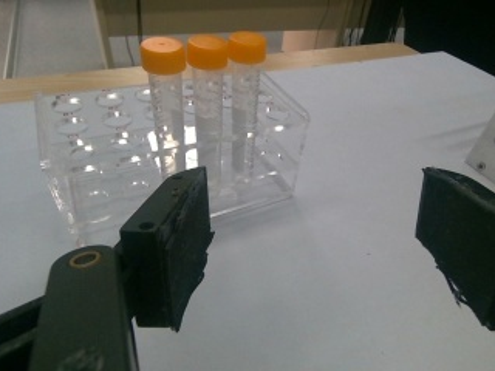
To fit around the orange cap at [206, 45], the fingers should spread 0.02 m.
